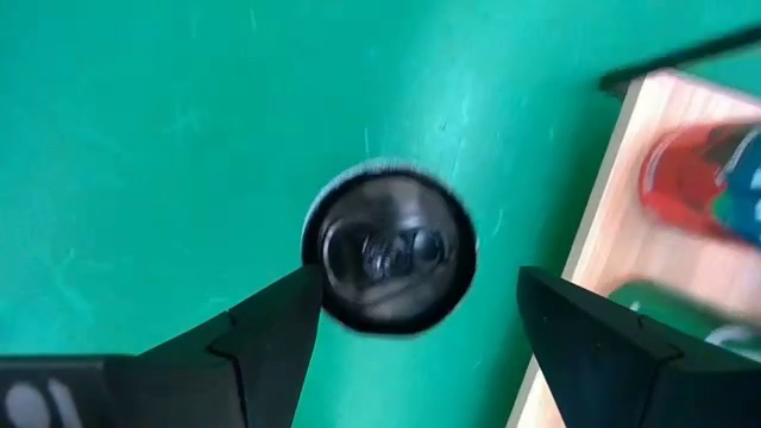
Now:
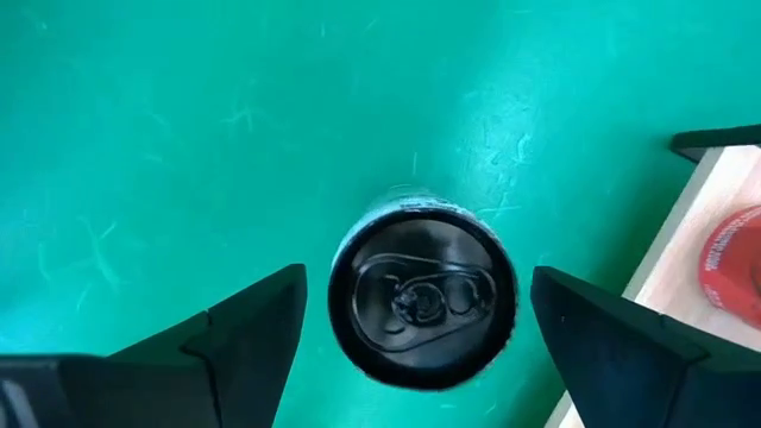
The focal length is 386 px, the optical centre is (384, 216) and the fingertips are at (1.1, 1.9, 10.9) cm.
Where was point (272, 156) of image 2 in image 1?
[223, 157]
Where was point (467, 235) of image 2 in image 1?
[427, 191]
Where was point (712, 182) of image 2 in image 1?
[638, 113]
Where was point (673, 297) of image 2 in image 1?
[621, 222]
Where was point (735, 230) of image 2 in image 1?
[662, 152]
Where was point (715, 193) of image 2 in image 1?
[641, 123]
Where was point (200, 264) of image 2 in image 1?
[169, 277]
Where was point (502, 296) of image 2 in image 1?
[463, 244]
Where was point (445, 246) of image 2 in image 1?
[406, 203]
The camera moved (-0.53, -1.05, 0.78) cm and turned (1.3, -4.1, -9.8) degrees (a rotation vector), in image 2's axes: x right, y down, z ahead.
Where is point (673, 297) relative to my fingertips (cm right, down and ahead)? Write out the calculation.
Same point in image 1: (621, 222)
Lens distortion: small
With the camera's turn undone = (621, 222) rotated by (-1.3, 4.1, 9.8) degrees = (656, 276)
Disparity in y = 276 − 297 = -21 px
Pixels from centre = 276 − 216 = 60 px
Depth = (focal length × move down − pixels from centre × move ahead) ÷ disparity = (386 × (-1.05) − 60 × 0.78) ÷ (-21) = (-405.3 − 46.8) ÷ (-21) = -452.1 ÷ (-21) = 21.5 cm
Right of the camera ≈ 16.3 cm
Down from the camera ≈ 4.6 cm
Offset = (right, down, depth) − fingertips = (16.3, 4.6, 21.5) − (1.1, 1.9, 10.9) = (15.2, 2.7, 10.6) cm
Is that point where the fingertips would close? no
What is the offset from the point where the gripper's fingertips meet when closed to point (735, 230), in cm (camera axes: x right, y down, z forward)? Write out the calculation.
Same point in image 1: (662, 152)
Lens distortion: small
With the camera's turn undone = (662, 152) rotated by (-1.3, 4.1, 9.8) degrees = (712, 211)
Disparity in x = 712 − 735 = -23 px
Pixels from centre = 712 − 384 = 328 px
Depth = (focal length × move right − pixels from centre × move ahead) ÷ disparity = (386 × (-0.53) − 328 × 0.78) ÷ (-23) = (-204.58 − 255.84) ÷ (-23) = -460.42 ÷ (-23) = 20.0 cm
Right of the camera ≈ 18.4 cm
Down from the camera ≈ 0.7 cm
Offset = (right, down, depth) − fingertips = (18.4, 0.7, 20.0) − (1.1, 1.9, 10.9) = (17.3, -1.2, 9.1) cm
Is that point where the fingertips would close? no
